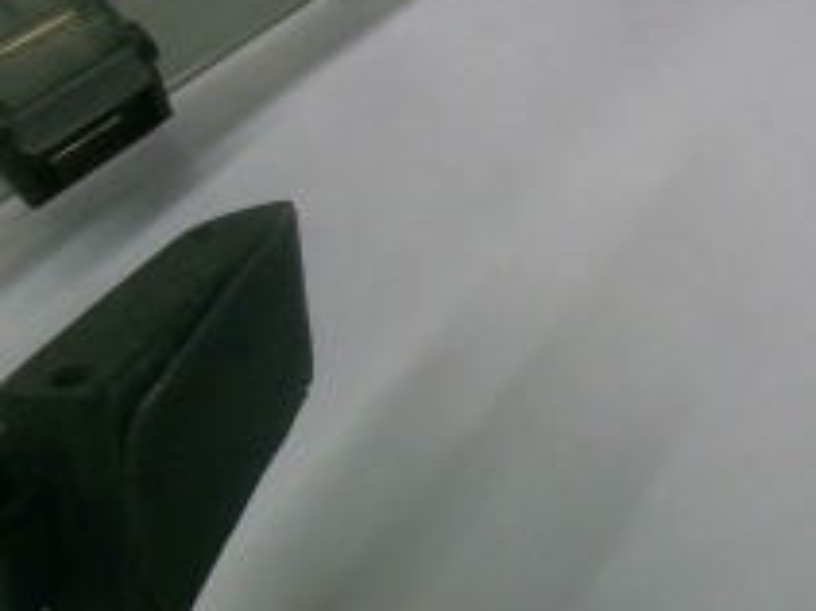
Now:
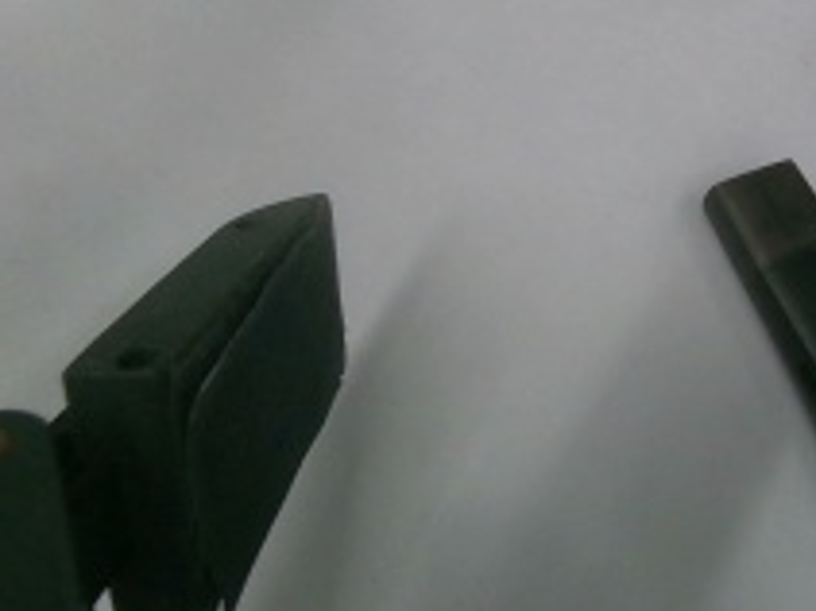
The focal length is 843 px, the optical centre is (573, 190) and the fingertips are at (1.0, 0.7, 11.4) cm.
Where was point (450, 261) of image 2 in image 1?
[732, 283]
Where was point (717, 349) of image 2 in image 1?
out of view
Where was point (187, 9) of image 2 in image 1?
[544, 46]
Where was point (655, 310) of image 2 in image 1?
out of view
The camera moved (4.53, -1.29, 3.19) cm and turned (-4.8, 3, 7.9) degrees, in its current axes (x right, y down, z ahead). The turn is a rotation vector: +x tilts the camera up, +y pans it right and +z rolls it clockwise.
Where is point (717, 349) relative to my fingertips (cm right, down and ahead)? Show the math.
Match in image 1: out of view, so can't triangulate
Depth ~ 12.7 cm
Right of the camera = (x - centre x) * depth / focal length = (717 - 573) * 12.7 / 843 = 2.2 cm
Down from the camera = (y - centre y) * depth / focal length = (349 - 190) * 12.7 / 843 = 2.4 cm
Offset = (right, down, depth) - fingertips = (2.2, 2.4, 12.7) - (1.0, 0.7, 11.4) = (1.2, 1.7, 1.3) cm
Would closing now pinch that exact spot? no
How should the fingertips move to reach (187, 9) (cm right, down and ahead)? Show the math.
Match in image 1: (544, 46)
Lens distortion: small
Corrected for the turn = (544, 46) rotated by (4.8, -3, -7.9) degrees = (474, -20)
Shift in x = 474 - 187 = 287 px
Pixels from centre = 474 - 573 = -99 px
Depth = (focal length * move right - pixels from centre * move ahead) / shift = (843 * 4.53 - (-99) * 3.19) / 287 = (3818.79 - (-315.81)) / 287 = 4134.6 / 287 = 14.4 cm
Right of the camera = (x - centre x) * depth / focal length = (187 - 573) * 14.4 / 843 = -6.6 cm
Down from the camera = (y - centre y) * depth / focal length = (9 - 190) * 14.4 / 843 = -3.1 cm
Offset = (right, down, depth) - fingertips = (-6.6, -3.1, 14.4) - (1.0, 0.7, 11.4) = (-7.6, -3.8, 3.0) cm
Would closing now pinch that exact spot? no
